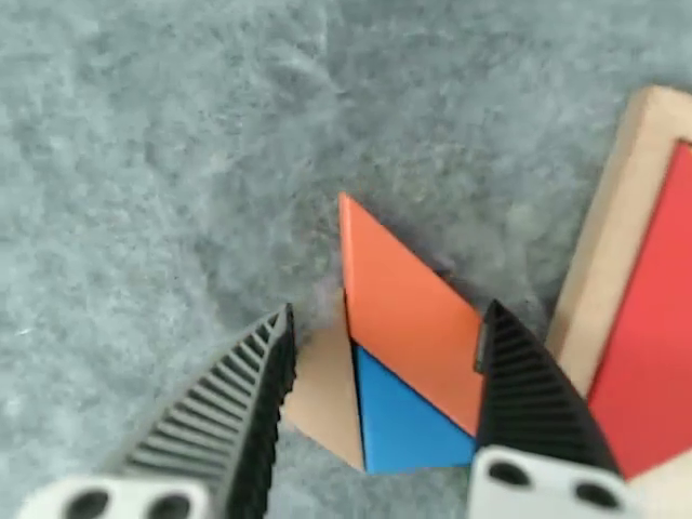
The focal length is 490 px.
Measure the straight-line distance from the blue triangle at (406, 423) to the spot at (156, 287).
7.4 cm

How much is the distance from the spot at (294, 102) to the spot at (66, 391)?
9.8 cm

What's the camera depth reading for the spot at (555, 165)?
12.5 cm

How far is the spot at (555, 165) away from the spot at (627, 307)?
3.9 cm

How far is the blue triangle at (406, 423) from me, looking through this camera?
12.6 cm

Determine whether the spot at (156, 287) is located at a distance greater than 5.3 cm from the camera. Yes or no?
yes

